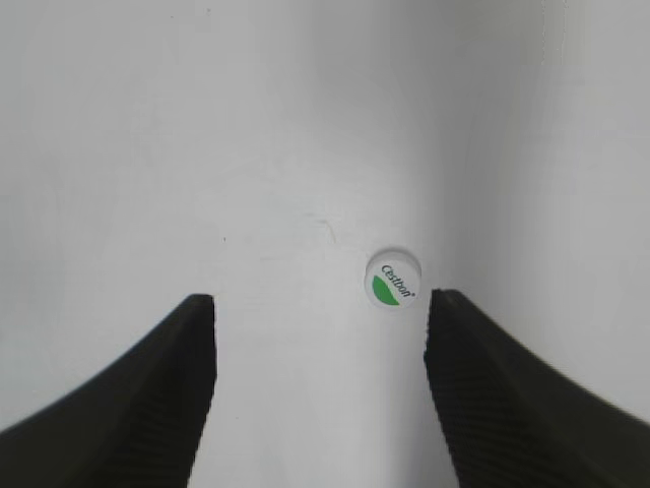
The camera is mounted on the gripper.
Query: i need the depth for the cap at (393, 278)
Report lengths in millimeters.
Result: 279 mm
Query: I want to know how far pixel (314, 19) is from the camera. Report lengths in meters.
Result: 0.255 m
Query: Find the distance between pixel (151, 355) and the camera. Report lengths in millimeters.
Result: 89 mm
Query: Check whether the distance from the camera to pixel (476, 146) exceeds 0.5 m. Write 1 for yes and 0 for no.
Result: 0
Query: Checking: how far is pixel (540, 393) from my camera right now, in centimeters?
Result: 7.6 cm
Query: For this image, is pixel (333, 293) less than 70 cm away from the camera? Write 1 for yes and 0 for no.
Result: 1
